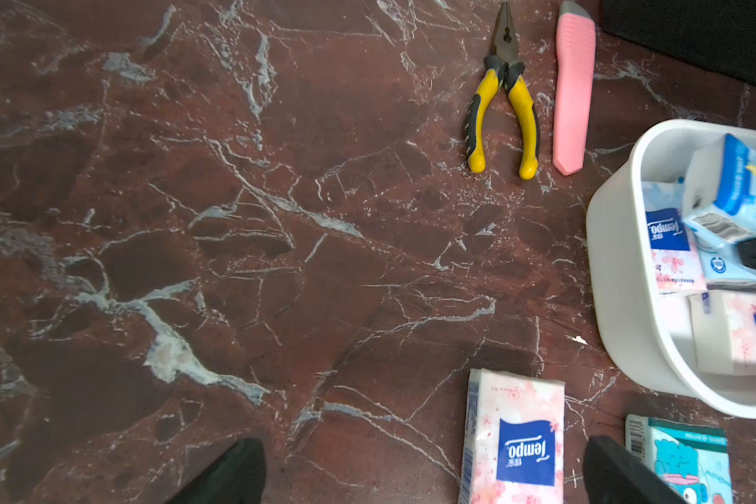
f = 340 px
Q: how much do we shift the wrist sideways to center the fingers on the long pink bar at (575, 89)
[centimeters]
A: right by 12.4
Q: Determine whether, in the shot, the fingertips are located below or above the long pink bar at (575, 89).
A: below
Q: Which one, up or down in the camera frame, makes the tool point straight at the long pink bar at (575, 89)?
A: up
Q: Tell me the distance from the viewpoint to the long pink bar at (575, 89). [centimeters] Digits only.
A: 27.8
